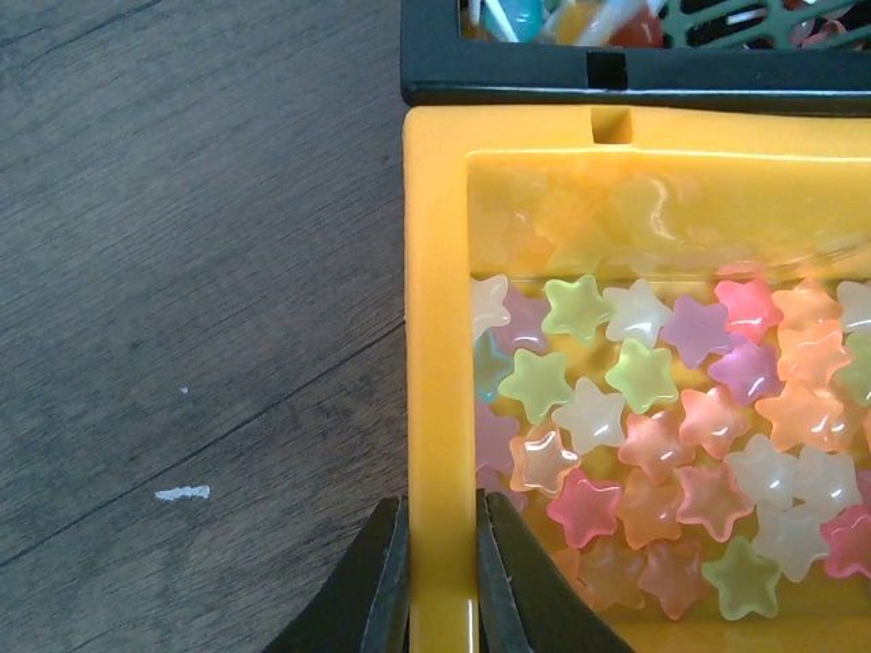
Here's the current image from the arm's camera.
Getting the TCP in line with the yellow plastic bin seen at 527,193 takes 1.6 cm right and 5.3 cm up.
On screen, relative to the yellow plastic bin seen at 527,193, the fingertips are lower.
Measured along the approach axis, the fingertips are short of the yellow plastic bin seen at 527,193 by 3.1 cm.
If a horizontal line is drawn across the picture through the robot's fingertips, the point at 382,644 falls below it.
